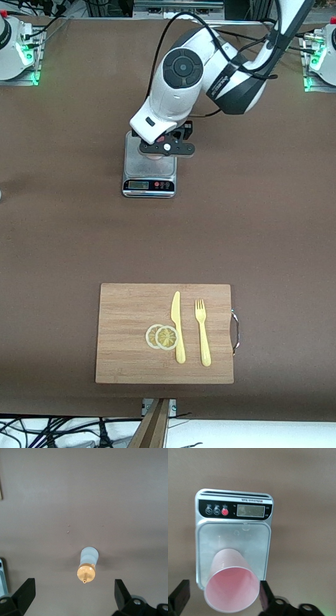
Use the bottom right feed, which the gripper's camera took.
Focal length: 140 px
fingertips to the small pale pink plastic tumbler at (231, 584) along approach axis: 7.3 cm.
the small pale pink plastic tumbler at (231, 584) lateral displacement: 0.7 cm right.
